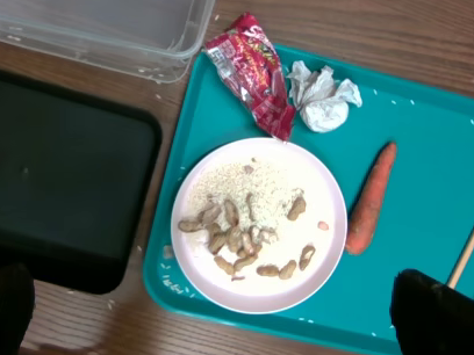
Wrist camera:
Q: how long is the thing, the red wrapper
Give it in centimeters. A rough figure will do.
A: 12 cm.
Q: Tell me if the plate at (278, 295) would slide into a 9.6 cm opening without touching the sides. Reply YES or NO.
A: NO.
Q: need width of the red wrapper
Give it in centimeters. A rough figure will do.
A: 5 cm.
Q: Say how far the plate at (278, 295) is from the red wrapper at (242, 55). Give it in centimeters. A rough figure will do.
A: 26 cm.
